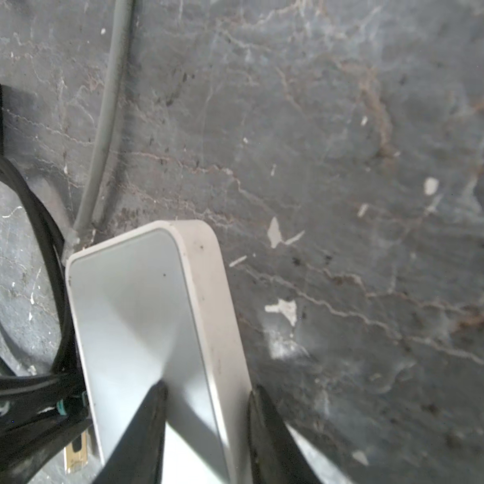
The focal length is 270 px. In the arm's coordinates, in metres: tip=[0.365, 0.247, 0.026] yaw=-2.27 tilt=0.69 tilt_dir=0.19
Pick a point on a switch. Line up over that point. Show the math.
Switch: pixel (138, 301)
Where the gripper would land: (206, 397)
Gap right in the picture ≈ -0.023 m
Gap up in the picture ≈ 0.030 m
Picture right, in the arm's axes = (cos(yaw), sin(yaw)) = (cos(-2.27), sin(-2.27)) = (-0.644, -0.765)
Picture up, in the arm's axes = (-sin(yaw), cos(yaw)) = (0.765, -0.644)
Move = gap right × picture right + gap up × picture up = -0.023 × (-0.644, -0.765) + 0.030 × (0.765, -0.644) = (0.038, -0.002) m
Goal = tip + move = (0.365, 0.247) + (0.038, -0.002) = (0.403, 0.245) m
Distance to move = √(0.038² + (-0.002)²) = 0.038 m
Lined up already (within 0.02 m)? 0.038 ≥ 0.02, so no
